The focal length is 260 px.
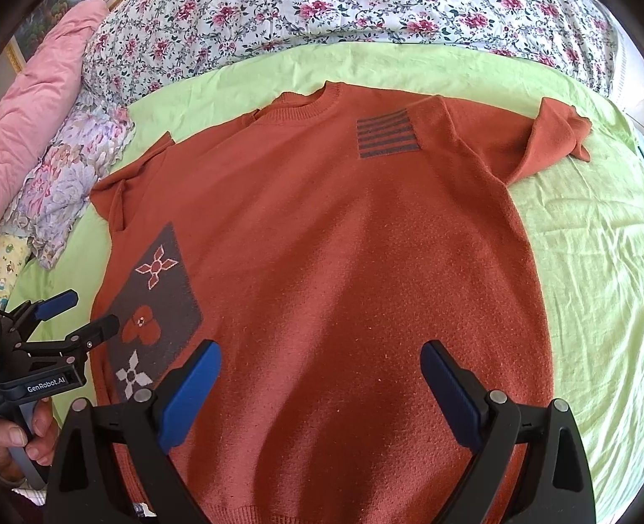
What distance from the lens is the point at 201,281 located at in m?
0.203

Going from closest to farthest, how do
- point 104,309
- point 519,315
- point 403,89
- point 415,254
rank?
point 519,315
point 415,254
point 104,309
point 403,89

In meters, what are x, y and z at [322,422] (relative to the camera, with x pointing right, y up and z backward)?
(0.000, -0.098, -0.136)

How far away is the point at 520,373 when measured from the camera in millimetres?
114

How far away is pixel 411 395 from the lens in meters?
0.130

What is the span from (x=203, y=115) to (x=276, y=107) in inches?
7.08

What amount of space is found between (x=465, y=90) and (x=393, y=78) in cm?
11.2

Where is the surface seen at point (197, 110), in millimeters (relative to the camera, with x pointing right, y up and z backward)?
(-237, 291, -389)

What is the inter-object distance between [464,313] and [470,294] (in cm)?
1.5

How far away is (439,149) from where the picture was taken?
223 millimetres

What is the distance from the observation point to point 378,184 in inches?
8.80

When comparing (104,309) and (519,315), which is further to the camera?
(104,309)

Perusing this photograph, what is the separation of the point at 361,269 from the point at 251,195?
138mm

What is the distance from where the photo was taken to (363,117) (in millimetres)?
284

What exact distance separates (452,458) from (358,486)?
5.7 cm

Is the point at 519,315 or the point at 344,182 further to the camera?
the point at 344,182

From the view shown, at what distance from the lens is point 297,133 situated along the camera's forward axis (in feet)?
0.966

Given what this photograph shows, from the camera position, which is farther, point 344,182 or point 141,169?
point 141,169

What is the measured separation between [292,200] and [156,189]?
0.200 m

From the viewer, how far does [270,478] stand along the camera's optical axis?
0.393 feet

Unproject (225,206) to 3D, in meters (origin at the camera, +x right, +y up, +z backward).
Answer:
(-0.096, 0.056, -0.239)

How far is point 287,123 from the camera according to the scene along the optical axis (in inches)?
11.48

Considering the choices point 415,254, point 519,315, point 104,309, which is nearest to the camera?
point 519,315
